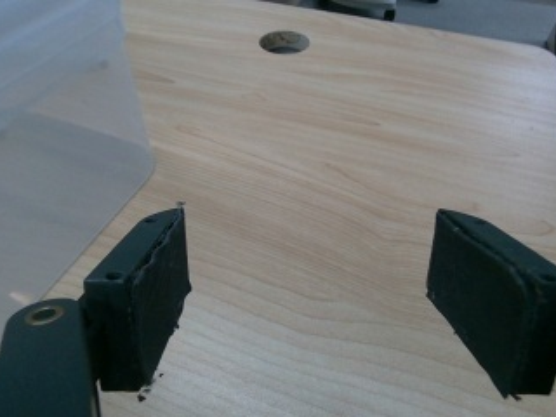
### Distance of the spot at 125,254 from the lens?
7.4 cm

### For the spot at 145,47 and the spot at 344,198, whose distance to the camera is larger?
The spot at 145,47

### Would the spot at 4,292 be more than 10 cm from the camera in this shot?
Yes

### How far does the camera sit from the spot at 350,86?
32.2 cm

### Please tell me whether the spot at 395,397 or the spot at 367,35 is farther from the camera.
The spot at 367,35

